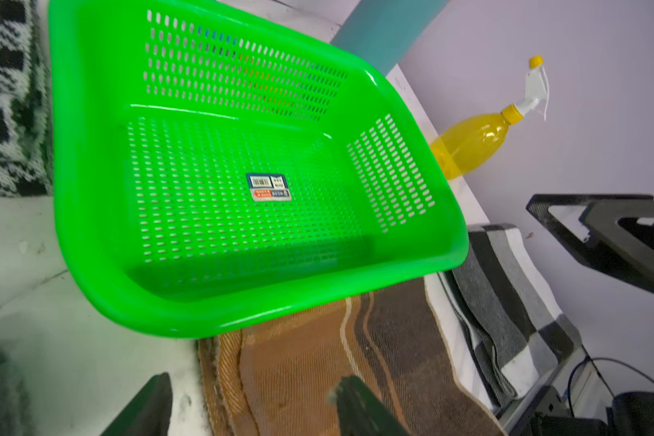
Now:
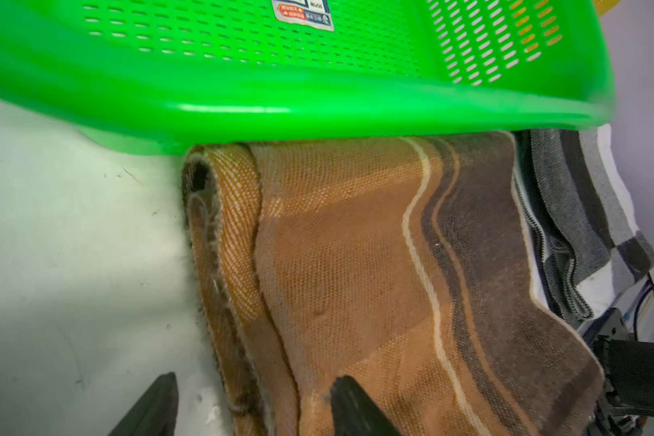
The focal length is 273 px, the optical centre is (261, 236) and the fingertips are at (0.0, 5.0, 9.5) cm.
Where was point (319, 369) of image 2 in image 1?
out of view
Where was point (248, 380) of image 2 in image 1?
out of view
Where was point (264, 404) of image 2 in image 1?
out of view
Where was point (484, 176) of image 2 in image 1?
[397, 295]
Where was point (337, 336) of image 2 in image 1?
[295, 421]
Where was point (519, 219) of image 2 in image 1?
[435, 320]
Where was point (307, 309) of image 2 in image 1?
[274, 403]
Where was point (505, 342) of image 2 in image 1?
[430, 421]
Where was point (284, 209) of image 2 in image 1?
[256, 339]
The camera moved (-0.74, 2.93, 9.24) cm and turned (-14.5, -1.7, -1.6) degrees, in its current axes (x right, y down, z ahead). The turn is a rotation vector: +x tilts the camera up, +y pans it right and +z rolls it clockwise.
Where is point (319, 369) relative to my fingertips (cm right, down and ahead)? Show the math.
Same point in image 1: out of view, so can't triangulate
Estimated depth ≈ 11.9 cm
Right of the camera ≈ 2.5 cm
Down from the camera ≈ 5.5 cm
Offset = (right, down, depth) - fingertips = (2.5, 5.5, 11.9) - (0.0, 5.0, 9.5) = (2.5, 0.5, 2.4) cm
Between the fingers? no
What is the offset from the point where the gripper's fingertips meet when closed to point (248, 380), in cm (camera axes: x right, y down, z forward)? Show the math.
Same point in image 1: out of view, so can't triangulate
Estimated depth ≈ 12.3 cm
Right of the camera ≈ -0.6 cm
Down from the camera ≈ 6.1 cm
Offset = (right, down, depth) - fingertips = (-0.6, 6.1, 12.3) - (0.0, 5.0, 9.5) = (-0.6, 1.1, 2.8) cm
Between the fingers? no
